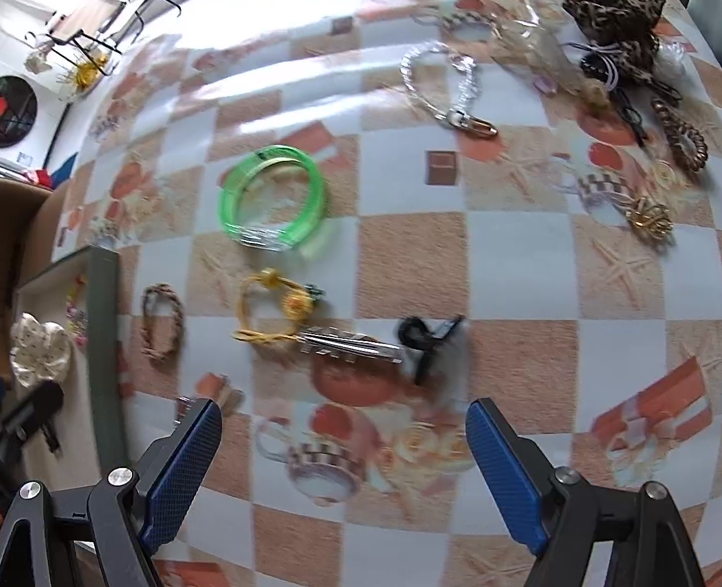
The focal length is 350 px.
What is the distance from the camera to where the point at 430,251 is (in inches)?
7.73

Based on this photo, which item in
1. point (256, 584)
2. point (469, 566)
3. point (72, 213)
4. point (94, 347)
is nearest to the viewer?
point (469, 566)

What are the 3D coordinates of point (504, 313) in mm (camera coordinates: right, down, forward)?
(78, 10, 180)

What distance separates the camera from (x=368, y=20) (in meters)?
0.236

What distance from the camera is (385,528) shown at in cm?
17.3

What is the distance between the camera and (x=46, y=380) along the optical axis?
0.117 m

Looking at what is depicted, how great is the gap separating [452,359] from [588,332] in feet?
0.264

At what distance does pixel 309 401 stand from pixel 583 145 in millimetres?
238

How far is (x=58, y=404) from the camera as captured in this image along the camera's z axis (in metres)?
0.120

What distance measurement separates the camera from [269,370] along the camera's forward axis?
20.8cm

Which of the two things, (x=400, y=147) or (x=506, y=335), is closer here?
(x=506, y=335)

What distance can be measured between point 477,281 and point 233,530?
230 millimetres

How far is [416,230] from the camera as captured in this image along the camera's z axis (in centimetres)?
20.0

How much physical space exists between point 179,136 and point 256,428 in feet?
0.852

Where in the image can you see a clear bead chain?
(444, 85)

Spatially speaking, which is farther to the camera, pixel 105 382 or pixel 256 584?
pixel 105 382

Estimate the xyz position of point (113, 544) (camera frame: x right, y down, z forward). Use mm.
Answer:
(-47, 48, 42)

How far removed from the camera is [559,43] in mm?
170
